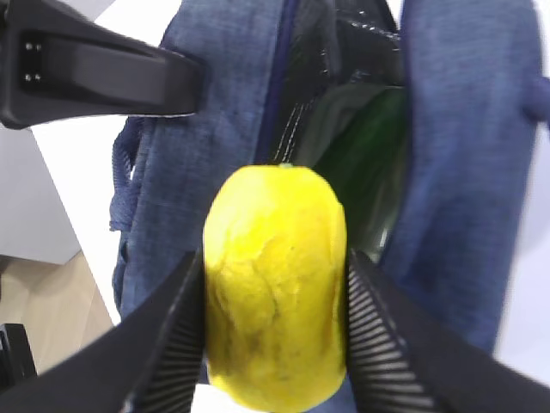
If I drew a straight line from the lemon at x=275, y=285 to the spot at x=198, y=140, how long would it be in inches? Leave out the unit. 3.9
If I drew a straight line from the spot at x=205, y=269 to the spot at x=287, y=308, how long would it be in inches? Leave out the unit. 0.9
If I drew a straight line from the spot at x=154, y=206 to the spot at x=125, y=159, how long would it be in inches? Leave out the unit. 1.5
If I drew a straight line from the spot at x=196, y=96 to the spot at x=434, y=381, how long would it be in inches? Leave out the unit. 5.6
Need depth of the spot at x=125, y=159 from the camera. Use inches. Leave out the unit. 8.1
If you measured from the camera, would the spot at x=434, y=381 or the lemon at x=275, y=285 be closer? spot at x=434, y=381
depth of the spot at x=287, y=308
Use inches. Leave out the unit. 3.8
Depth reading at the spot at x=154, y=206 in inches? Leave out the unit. 7.2
